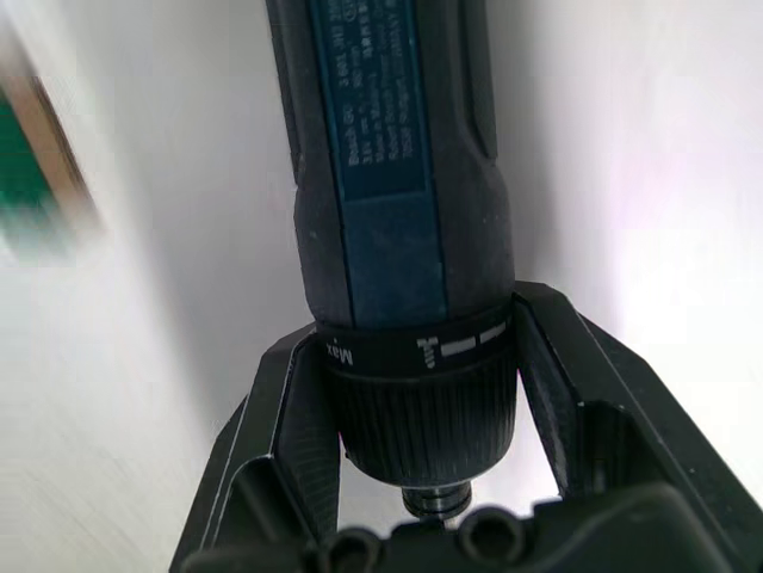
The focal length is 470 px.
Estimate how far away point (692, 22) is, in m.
0.08
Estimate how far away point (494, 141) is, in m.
0.07
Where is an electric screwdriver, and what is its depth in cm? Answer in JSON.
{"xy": [401, 215], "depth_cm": 7.0}
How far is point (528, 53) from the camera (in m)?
0.09
